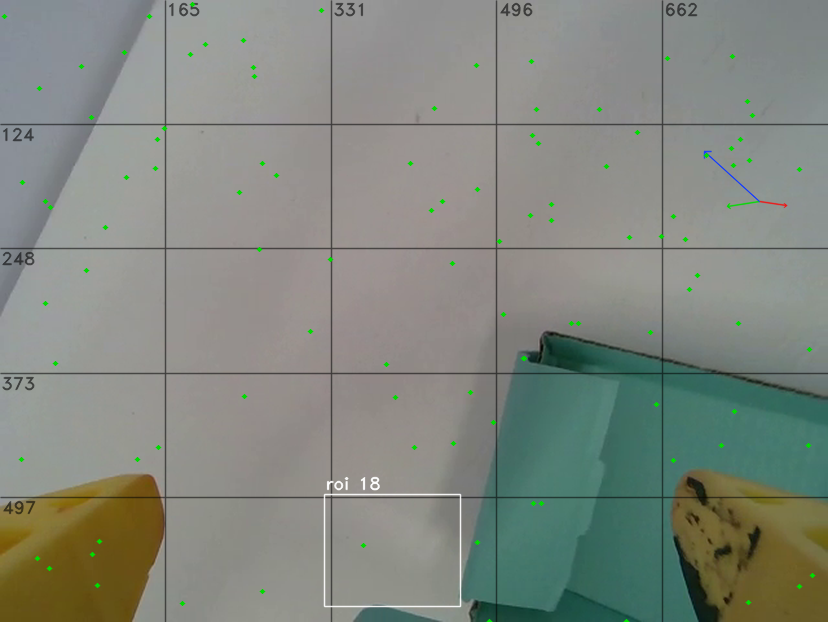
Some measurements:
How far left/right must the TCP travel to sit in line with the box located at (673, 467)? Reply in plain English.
I need to move sideways to line up with the box located at (673, 467), and the move is 105 mm to the right.
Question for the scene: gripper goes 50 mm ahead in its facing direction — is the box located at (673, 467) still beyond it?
Yes
